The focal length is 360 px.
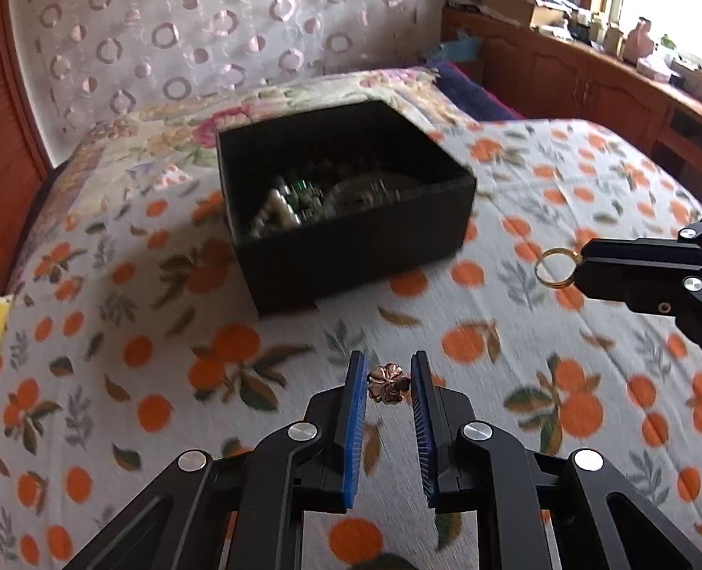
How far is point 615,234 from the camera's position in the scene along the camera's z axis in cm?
22.7

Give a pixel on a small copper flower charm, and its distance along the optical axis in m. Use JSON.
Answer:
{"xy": [387, 384], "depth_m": 0.124}

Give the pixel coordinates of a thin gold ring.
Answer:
(557, 270)

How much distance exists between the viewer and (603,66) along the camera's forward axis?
0.949 metres

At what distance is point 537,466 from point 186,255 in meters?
0.234

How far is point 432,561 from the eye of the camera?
11.1 cm

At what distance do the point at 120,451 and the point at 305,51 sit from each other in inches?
82.80

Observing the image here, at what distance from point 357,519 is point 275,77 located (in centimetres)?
212.2

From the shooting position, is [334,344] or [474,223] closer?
[334,344]

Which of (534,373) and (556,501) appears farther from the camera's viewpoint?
(534,373)

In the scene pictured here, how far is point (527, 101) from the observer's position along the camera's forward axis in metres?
1.421

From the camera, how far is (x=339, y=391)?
0.100 meters

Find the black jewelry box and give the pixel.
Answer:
(342, 202)

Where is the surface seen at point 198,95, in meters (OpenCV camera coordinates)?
(-0.881, -1.034, 1.691)

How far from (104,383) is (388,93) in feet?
3.865

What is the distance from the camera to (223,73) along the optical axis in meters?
1.654

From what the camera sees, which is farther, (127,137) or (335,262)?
(127,137)

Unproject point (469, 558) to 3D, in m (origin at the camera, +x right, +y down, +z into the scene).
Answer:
(0.044, 0.112, 0.110)

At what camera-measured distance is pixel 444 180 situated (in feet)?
0.659

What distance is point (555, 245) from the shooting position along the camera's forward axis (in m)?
0.221
